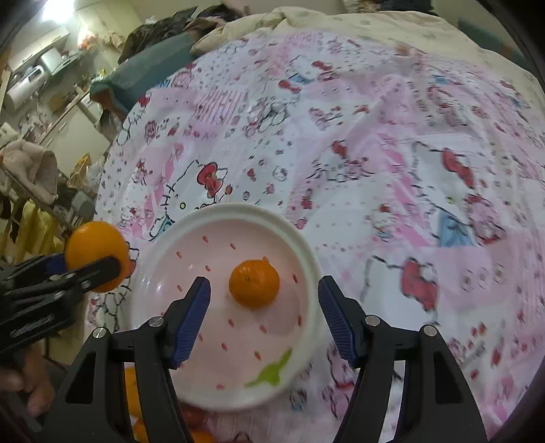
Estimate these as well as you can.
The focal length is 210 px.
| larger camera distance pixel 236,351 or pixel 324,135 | pixel 324,135 |
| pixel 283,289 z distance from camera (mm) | 178 |
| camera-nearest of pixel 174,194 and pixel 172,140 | pixel 174,194 |
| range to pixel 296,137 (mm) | 247 |
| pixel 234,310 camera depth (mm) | 185 |
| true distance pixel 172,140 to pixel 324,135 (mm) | 246 |
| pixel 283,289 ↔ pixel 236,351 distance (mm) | 72 |
